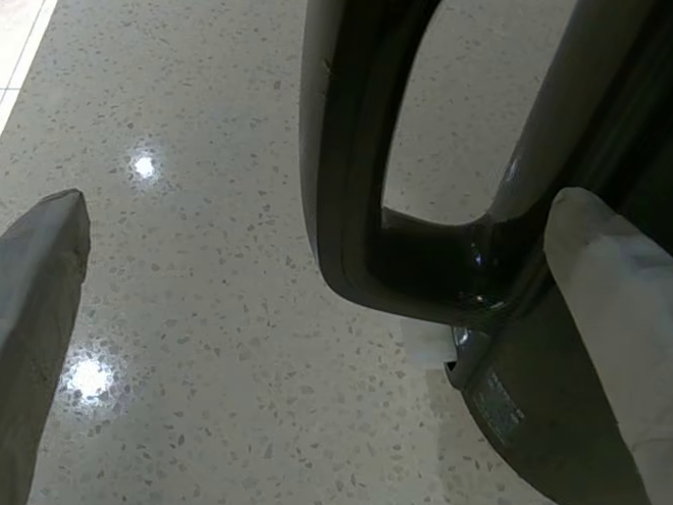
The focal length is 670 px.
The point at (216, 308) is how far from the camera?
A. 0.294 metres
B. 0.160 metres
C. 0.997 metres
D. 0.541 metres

A

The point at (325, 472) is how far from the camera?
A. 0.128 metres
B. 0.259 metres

B

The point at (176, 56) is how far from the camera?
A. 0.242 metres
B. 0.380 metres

B

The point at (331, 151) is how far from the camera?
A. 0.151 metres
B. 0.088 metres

A

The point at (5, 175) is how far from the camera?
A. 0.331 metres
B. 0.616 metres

A

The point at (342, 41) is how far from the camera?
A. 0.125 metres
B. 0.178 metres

A

